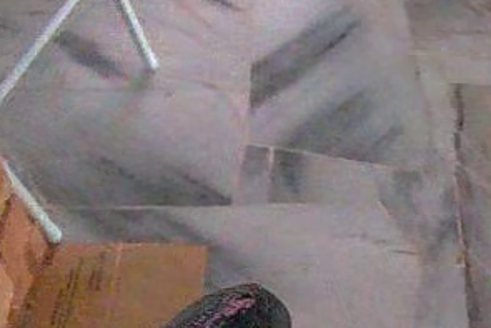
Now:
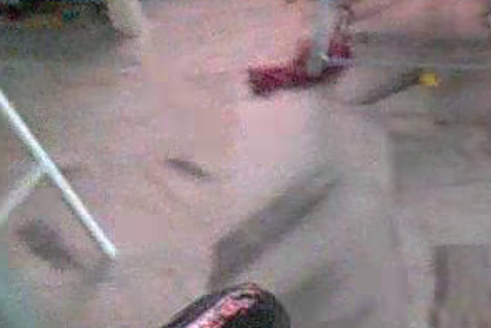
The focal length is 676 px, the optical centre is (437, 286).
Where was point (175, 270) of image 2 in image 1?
[216, 85]
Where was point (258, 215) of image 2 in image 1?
[288, 44]
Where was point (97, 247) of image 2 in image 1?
[141, 58]
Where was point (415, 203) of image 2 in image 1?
[430, 47]
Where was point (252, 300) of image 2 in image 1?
on the gripper
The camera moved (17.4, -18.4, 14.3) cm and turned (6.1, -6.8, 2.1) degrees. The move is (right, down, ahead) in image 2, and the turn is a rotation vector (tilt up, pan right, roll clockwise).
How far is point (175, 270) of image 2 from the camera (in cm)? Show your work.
Match in image 1: (216, 85)
Lens distortion: small
Without the rotation = (216, 85) rotated by (-6.1, 6.8, -2.1) degrees = (301, 172)
Parallax in x = 301 - 175 = 126 px
Pixels from centre = 301 - 437 = -136 px
Depth = (focal length * move right - pixels from centre * move ahead) / parallax = (676 * 17.4 - (-136) * 14.3) / 126 = (11762.4 - (-1944.8)) / 126 = 13707.2 / 126 = 108.8 cm
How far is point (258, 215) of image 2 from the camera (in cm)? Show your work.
Match in image 1: (288, 44)
Lens distortion: small
Without the rotation = (288, 44) rotated by (-6.1, 6.8, -2.1) degrees = (367, 130)
Parallax in x = 367 - 258 = 109 px
Pixels from centre = 367 - 437 = -70 px
Depth = (focal length * move right - pixels from centre * move ahead) / parallax = (676 * 17.4 - (-70) * 14.3) / 109 = (11762.4 - (-1001)) / 109 = 12763.4 / 109 = 117.1 cm
